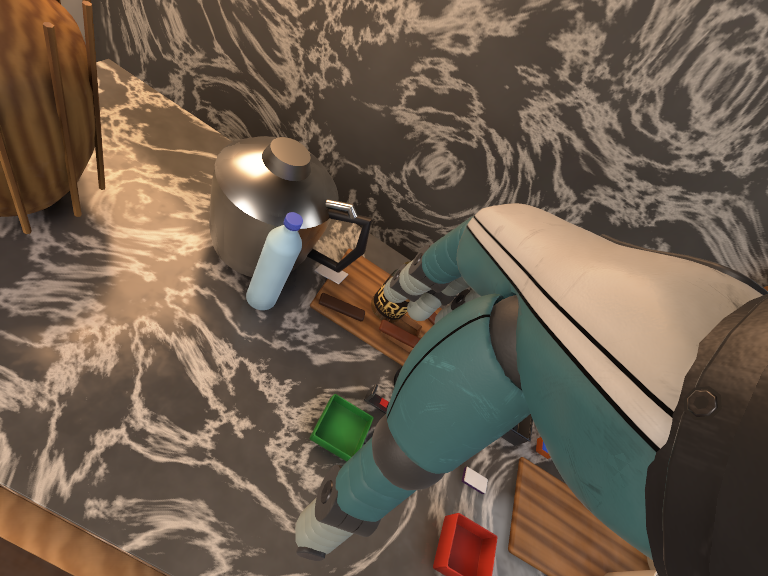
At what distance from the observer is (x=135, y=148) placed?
3.328 ft

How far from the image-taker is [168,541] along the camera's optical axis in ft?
2.086

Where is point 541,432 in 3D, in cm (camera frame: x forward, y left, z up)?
(7.5, -2.9, -2.7)

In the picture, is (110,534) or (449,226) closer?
(110,534)

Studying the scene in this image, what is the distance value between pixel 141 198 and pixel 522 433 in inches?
42.70

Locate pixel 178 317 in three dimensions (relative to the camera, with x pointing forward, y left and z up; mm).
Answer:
(833, 420, -60)

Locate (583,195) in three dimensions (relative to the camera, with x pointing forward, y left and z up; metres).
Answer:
(1.405, -0.687, 0.319)

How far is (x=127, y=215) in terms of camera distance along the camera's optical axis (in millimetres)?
906

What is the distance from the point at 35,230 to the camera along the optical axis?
0.801 meters

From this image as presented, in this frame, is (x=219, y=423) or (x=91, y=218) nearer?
(x=219, y=423)

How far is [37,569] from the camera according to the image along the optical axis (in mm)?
1140

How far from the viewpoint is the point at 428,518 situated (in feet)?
2.743

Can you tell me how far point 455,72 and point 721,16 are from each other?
669mm

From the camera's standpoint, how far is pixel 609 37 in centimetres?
110.4

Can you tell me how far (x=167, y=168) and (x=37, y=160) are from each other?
1.286ft

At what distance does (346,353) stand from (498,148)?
0.908m

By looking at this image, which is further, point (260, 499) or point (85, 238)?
point (85, 238)

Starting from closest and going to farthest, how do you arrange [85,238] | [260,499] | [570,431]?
1. [570,431]
2. [260,499]
3. [85,238]

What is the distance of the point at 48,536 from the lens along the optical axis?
0.623 meters

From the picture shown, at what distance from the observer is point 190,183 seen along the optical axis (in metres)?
1.031

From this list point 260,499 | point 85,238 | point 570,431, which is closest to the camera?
point 570,431

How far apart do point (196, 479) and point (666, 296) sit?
0.800 meters

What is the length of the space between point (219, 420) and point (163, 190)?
577mm
